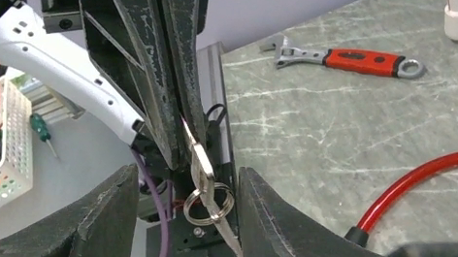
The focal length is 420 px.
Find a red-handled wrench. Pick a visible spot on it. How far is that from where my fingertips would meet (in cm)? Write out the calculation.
Where the fingertips would meet: at (186, 176), depth: about 14.9 cm
Red-handled wrench: at (371, 62), depth: about 57.2 cm
Ahead = object depth - fingertip depth = 57.2 - 14.9 = 42.3 cm
Right of the fingertips: about 23.5 cm
Down from the fingertips: about -10.1 cm
Distance = sqrt(ahead^2 + right^2 + down^2) = sqrt(42.3^2 + 23.5^2 + (-10.1)^2) = 49.4 cm
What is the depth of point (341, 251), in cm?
7.5
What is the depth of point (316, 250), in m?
0.075
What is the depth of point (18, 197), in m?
0.738
